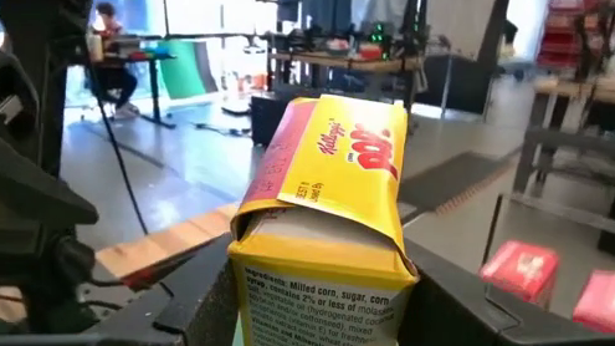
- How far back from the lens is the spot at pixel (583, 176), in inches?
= 119.2
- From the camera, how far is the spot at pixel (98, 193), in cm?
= 252.7
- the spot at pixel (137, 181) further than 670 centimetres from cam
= no
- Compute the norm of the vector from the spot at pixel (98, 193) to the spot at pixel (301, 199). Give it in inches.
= 109.8
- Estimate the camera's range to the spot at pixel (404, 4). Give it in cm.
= 392.0
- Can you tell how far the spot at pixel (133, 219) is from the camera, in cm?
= 225.0
